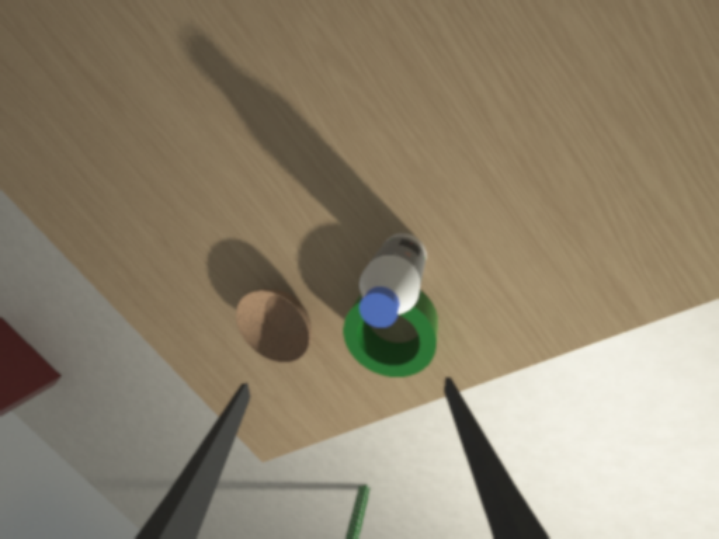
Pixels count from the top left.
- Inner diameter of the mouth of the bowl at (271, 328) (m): 0.11
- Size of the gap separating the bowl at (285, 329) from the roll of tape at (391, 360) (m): 0.05
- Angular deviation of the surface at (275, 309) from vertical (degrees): 90
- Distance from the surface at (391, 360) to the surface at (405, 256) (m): 0.16
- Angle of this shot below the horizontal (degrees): 63
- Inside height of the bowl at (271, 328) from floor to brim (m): 0.04
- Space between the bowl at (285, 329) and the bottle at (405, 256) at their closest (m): 0.12
